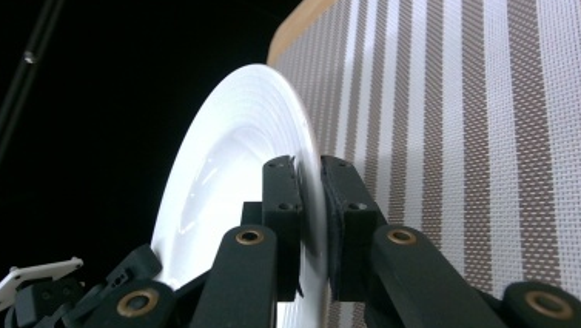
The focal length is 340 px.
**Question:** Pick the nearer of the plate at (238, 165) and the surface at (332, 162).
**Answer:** surface at (332, 162)

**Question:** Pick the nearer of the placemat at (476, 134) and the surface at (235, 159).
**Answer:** placemat at (476, 134)

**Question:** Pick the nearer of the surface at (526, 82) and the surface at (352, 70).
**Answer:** surface at (526, 82)

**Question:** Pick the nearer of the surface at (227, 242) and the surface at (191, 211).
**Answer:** surface at (227, 242)

